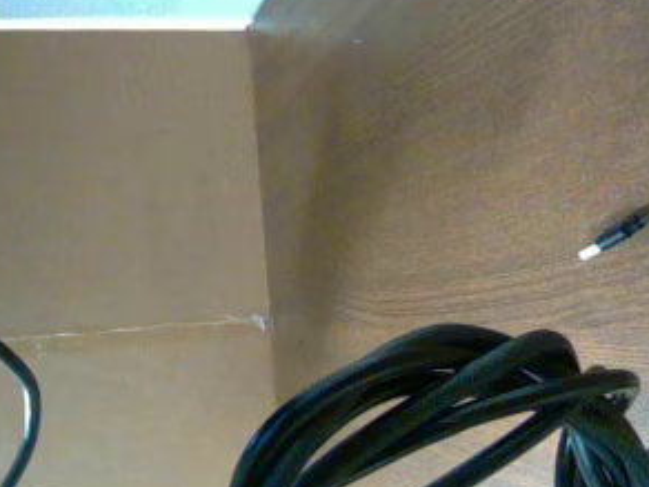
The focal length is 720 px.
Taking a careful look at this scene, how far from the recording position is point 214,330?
0.957m

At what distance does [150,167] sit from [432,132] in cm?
51.0

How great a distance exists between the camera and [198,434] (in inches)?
36.89

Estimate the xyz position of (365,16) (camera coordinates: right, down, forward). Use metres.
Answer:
(0.034, -0.198, 0.656)

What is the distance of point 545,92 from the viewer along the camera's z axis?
0.426 m

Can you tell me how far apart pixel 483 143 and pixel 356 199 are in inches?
8.80

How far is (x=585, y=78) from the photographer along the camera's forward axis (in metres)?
0.395

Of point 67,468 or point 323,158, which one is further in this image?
point 67,468

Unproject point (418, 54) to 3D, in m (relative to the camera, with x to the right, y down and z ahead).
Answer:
(0.069, -0.142, 0.565)

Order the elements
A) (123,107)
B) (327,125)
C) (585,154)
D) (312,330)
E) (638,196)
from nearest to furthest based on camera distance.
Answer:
1. (638,196)
2. (585,154)
3. (327,125)
4. (312,330)
5. (123,107)

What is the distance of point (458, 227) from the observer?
52.1 centimetres

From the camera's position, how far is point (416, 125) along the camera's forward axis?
57.3 cm

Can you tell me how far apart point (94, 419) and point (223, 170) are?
0.373 metres

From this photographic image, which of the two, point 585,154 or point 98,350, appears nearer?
point 585,154

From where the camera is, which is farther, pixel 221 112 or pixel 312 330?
pixel 221 112

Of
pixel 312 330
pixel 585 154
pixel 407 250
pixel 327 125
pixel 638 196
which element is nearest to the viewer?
pixel 638 196

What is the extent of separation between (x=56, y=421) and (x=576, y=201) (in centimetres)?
71.7

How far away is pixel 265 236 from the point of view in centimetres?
99.7

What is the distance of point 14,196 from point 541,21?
69.8cm

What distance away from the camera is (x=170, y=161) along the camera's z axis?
3.162ft

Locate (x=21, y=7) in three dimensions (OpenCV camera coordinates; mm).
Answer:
(-384, -298, 899)

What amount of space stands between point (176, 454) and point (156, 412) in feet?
0.205

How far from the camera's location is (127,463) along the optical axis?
903 mm
